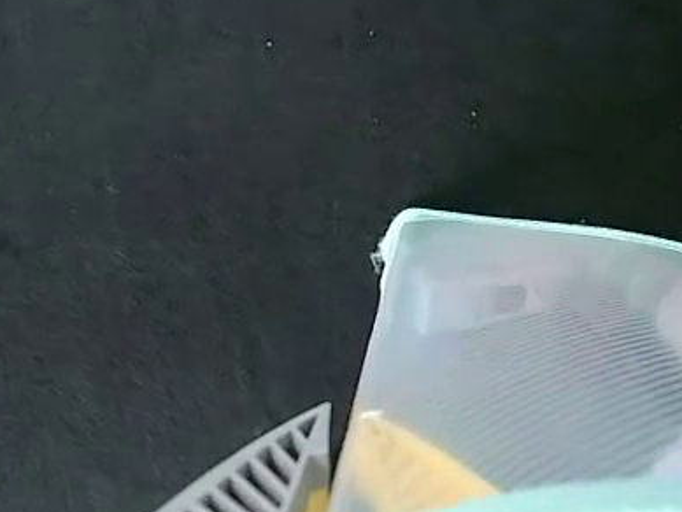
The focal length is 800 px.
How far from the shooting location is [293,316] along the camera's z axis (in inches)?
9.86

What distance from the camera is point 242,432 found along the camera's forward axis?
10.14 inches

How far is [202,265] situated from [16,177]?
0.201 feet

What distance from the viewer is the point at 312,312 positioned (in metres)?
0.25

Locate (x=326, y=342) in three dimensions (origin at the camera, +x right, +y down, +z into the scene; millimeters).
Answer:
(-4, 27, 251)

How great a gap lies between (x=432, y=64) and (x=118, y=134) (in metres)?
0.10

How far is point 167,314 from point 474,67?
4.74 inches

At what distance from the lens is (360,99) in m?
0.24

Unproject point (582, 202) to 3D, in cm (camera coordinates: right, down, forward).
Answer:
(7.3, -1.6, 24.0)

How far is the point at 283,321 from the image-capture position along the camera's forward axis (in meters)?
0.25

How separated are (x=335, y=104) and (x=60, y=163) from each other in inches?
3.36

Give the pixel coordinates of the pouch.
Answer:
(596,384)

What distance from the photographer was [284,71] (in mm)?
239

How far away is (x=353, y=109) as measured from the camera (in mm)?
240

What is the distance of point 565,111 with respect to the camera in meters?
0.23
